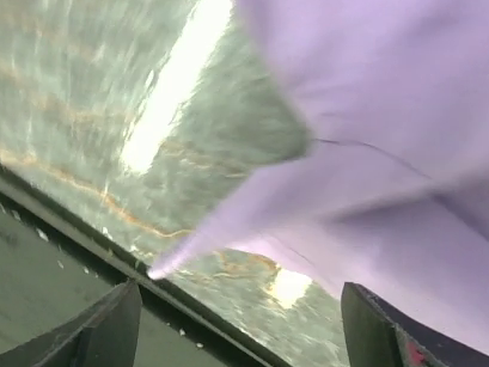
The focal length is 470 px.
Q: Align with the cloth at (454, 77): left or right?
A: Right.
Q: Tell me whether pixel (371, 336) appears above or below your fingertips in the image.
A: Below.
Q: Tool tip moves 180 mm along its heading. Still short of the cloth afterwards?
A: No.
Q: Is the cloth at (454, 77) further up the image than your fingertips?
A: Yes.
